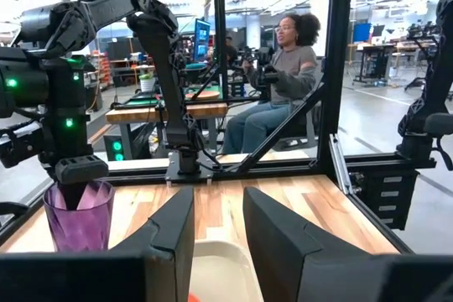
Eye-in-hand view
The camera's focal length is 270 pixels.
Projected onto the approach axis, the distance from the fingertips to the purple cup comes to 20.0 centimeters.
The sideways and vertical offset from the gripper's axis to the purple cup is 16.7 centimeters left and 15.4 centimeters down.
